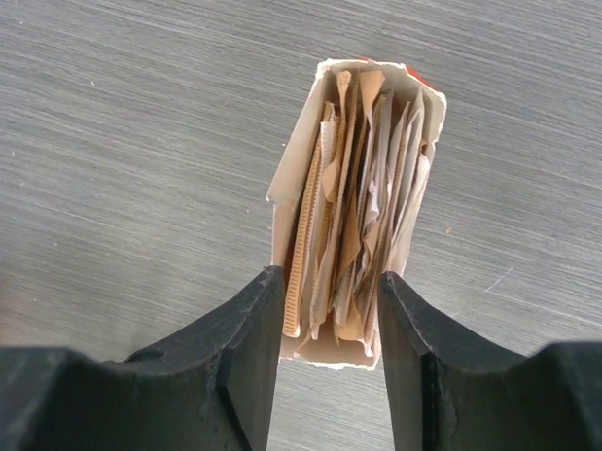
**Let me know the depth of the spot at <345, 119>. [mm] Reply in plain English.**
The spot at <345, 119> appears at a camera distance of 182 mm.

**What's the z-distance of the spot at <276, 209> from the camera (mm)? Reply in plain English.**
The spot at <276, 209> sits 190 mm from the camera.

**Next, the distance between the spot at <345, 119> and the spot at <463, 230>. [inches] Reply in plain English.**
From the spot at <345, 119> to the spot at <463, 230> it is 6.7 in.

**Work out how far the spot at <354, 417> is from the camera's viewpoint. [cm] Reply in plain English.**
The spot at <354, 417> is at a depth of 34.1 cm.

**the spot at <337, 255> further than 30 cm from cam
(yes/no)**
No

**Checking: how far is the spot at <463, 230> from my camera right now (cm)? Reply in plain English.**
The distance from the camera to the spot at <463, 230> is 30.7 cm.

